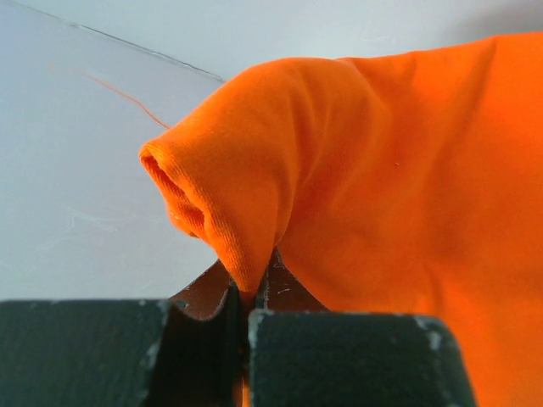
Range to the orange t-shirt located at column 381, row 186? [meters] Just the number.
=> 0.178
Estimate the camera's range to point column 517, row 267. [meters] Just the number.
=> 0.184
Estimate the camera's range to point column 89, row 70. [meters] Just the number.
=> 0.277
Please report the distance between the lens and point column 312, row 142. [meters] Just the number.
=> 0.131
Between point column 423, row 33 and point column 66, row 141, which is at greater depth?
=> point column 66, row 141
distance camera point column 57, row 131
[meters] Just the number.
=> 0.267
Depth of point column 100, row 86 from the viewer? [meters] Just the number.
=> 0.283
